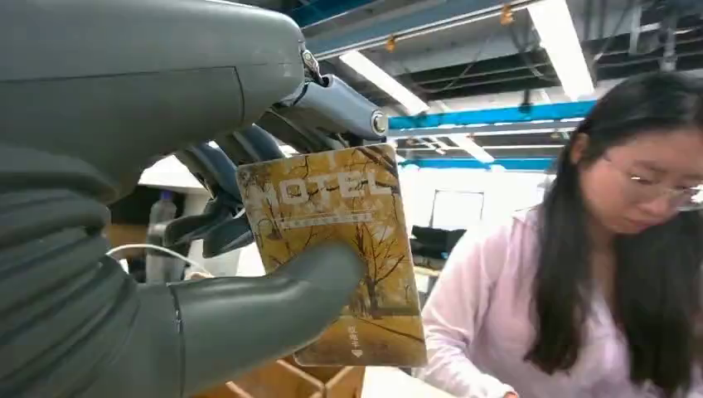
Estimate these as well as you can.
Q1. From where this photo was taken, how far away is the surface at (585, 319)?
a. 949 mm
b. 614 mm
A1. b.

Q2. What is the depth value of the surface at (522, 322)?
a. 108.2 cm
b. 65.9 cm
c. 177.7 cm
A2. b.

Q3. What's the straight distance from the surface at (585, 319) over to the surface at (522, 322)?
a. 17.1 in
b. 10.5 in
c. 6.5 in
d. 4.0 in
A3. d.

